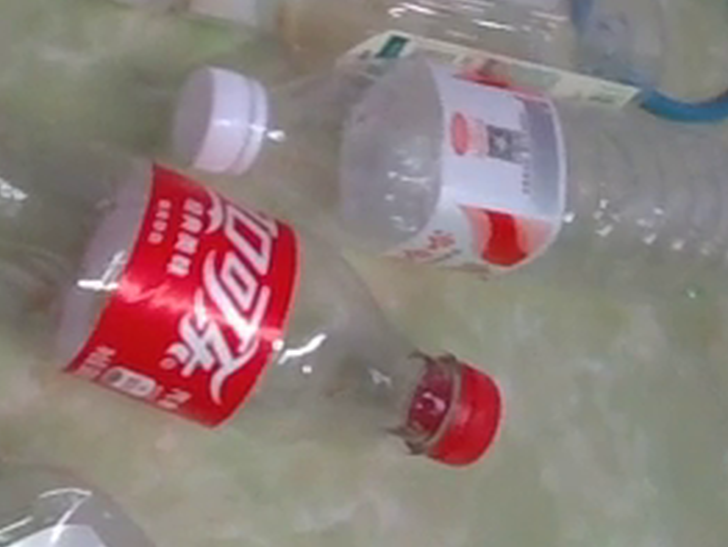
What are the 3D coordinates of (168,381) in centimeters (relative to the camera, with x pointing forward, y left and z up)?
(28.5, 5.1, -2.8)

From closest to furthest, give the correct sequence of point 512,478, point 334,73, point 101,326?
1. point 101,326
2. point 334,73
3. point 512,478

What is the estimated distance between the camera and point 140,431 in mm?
323

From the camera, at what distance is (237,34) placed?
387mm

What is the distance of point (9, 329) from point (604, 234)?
0.20 meters

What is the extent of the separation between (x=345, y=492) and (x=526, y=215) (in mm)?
104

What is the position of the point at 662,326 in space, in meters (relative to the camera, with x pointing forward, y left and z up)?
(0.460, -0.118, -0.020)

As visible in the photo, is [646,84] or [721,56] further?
[721,56]

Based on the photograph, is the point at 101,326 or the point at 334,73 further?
the point at 334,73

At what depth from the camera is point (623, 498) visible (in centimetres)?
41.9

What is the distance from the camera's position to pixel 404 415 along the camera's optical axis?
331mm

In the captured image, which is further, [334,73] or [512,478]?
[512,478]

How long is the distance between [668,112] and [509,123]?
172 mm

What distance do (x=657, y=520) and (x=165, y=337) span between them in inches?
8.87

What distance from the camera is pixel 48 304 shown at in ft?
1.04

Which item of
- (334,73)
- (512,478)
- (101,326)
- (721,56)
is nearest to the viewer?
(101,326)

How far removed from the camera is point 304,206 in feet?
1.16

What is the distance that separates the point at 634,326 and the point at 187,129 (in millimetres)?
211

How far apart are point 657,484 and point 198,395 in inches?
8.27

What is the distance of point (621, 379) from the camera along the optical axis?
437mm

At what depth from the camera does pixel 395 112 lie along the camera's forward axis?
345mm

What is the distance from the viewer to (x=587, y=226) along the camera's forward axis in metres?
0.37

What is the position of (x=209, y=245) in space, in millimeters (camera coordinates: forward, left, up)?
(282, 40, 7)
